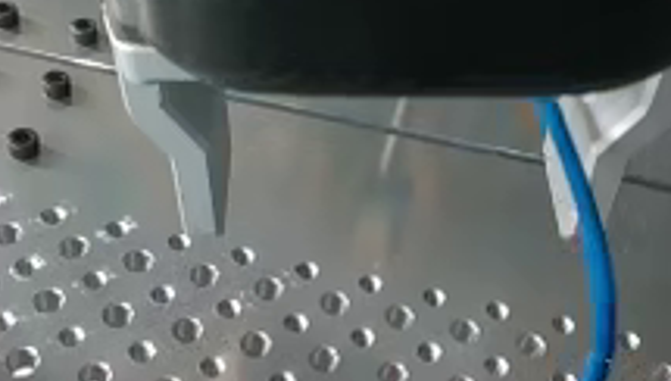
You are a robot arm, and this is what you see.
How far does the camera sit from the spot at (x=238, y=138)? About 12.9 inches
How far back from the lens is the spot at (x=85, y=220)? About 11.5 inches
For the spot at (x=104, y=288) and the spot at (x=466, y=129), which is farther from the camera? The spot at (x=466, y=129)
Find the distance between the spot at (x=232, y=351) and the camera. About 10.6 inches
